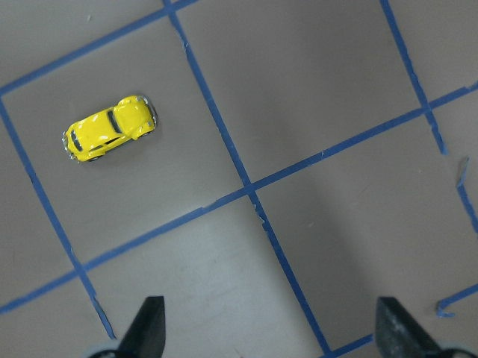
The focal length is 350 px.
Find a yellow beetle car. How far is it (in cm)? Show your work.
Pixel: (128, 121)
Endpoints: (66, 150), (153, 107)
Size in the image = √((153 - 66)² + (150 - 107)²) = 97 px
Actual size ≈ 11.4 cm
Distance = focal length × actual size / size in the image = 350 × 11.4 / 97 = 41.1 cm
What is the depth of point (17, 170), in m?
0.430
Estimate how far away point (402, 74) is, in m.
0.425
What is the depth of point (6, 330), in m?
0.443
